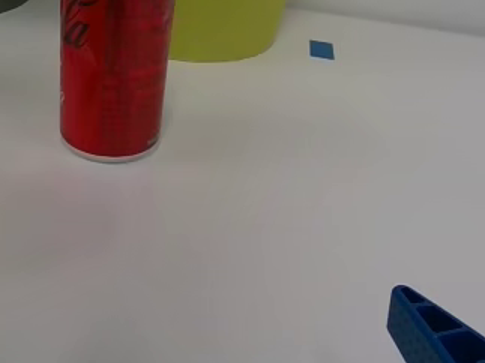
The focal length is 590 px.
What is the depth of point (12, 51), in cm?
40.3
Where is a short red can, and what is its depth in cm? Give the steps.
Location: (117, 3)
Endpoints: (62, 42), (168, 46)
Span in the image = sqrt((168 - 62)^2 + (46 - 42)^2) = 106 px
True span: about 4.9 cm
Depth = focal length * true span / span in the image = 590 * 4.9 / 106 = 27.3 cm
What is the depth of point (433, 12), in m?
0.549
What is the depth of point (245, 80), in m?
0.402
